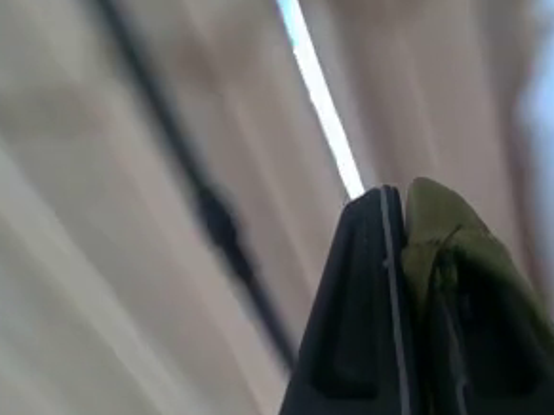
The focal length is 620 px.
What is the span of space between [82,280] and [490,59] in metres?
0.600

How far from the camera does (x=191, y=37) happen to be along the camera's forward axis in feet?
2.192

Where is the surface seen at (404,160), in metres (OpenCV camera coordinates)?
(0.158, -0.057, 0.747)

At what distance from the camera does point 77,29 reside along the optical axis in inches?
26.10

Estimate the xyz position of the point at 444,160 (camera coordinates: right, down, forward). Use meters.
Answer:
(0.207, -0.058, 0.744)

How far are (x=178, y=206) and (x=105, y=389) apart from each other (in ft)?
1.381

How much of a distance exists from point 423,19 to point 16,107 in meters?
0.453

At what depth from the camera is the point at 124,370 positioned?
3.302ft

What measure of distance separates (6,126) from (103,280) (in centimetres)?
24.6

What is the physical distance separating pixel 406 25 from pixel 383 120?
11.5 cm

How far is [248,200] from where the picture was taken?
80.0 centimetres

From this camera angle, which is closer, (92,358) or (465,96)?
(465,96)

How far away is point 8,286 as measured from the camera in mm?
879

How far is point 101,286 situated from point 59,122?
25.5 cm

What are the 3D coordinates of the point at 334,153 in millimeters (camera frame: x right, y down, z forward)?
(70, -65, 744)

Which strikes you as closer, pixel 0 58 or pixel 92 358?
pixel 0 58

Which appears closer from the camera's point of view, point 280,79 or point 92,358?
point 280,79

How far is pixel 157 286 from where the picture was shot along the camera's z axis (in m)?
0.888

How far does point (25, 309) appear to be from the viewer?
35.70 inches

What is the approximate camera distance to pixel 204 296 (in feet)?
2.917

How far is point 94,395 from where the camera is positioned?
41.60 inches
